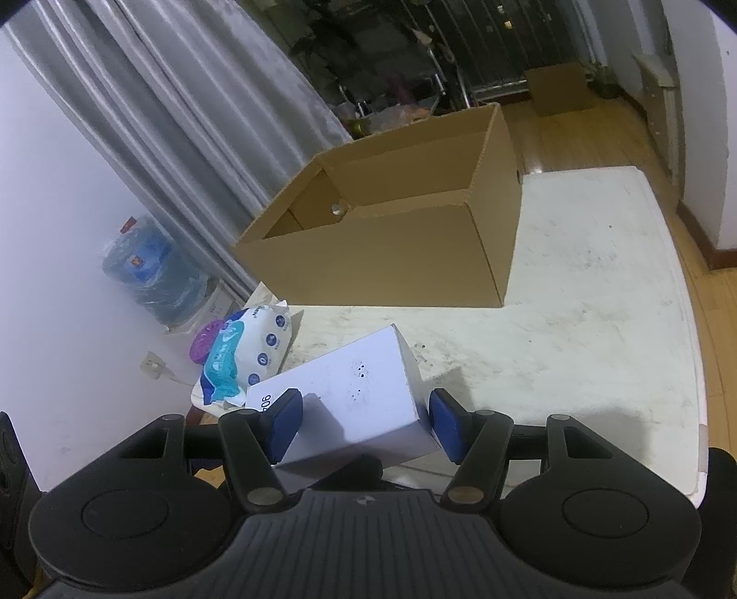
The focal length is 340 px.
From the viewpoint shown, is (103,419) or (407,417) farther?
(103,419)

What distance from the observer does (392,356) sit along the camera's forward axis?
13.6 centimetres

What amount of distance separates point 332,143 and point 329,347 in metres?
0.68

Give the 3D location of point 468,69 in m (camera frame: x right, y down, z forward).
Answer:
(0.662, -1.617, 1.810)

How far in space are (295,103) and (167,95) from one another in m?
0.32

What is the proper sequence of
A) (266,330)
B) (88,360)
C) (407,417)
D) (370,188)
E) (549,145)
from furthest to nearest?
(549,145) → (88,360) → (370,188) → (266,330) → (407,417)

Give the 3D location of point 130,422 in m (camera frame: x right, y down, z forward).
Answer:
(-0.916, 0.421, 1.039)

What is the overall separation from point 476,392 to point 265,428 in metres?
0.19

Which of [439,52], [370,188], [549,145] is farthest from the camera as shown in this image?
[549,145]

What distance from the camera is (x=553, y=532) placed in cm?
4.3

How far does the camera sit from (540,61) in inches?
62.06

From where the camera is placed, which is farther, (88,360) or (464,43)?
(464,43)

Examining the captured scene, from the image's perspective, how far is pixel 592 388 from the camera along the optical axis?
0.646ft

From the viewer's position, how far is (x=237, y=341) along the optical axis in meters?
0.34

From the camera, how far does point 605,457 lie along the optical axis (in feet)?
0.21

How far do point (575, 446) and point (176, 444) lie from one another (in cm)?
9.9

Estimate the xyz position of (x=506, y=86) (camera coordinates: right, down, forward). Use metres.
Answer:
(0.918, -1.505, 1.803)

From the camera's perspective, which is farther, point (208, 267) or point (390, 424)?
point (208, 267)

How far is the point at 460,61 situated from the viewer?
5.810ft

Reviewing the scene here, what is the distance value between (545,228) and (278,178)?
673mm

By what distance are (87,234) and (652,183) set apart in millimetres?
2053

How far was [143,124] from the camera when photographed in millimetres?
603

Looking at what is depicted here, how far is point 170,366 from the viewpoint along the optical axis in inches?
47.60
